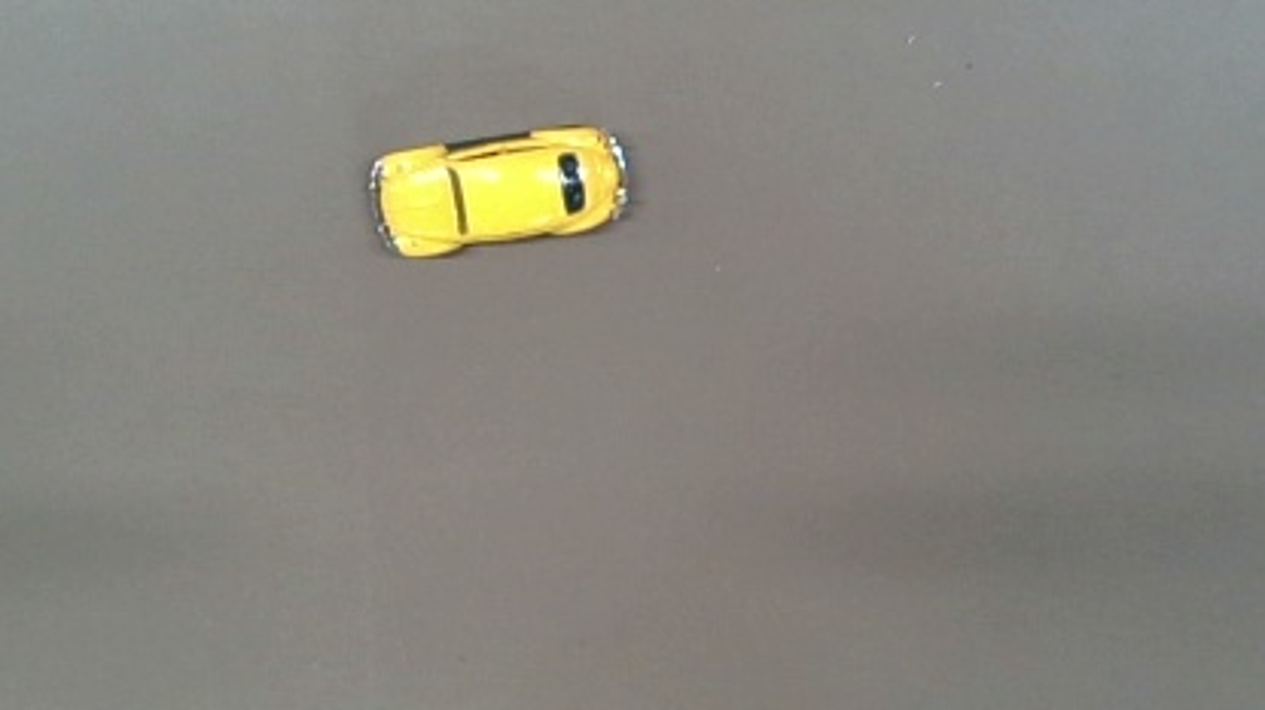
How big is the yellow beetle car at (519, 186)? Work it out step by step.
Actual span ≈ 11.3 cm
Edges: (372, 210), (625, 170)
Apparent span = sqrt((625 - 372)^2 + (210 - 170)^2) = 256 px
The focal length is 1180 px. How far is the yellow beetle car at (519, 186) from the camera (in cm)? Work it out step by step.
Distance = focal length * actual span / apparent span = 1180 * 11.3 / 256 = 52.1 cm
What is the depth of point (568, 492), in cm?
57.6
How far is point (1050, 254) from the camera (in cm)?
54.9
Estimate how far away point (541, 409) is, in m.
0.567
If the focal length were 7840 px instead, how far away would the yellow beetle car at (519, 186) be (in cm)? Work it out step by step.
Distance = focal length * actual span / apparent span = 7840 * 11.3 / 256 = 346.1 cm
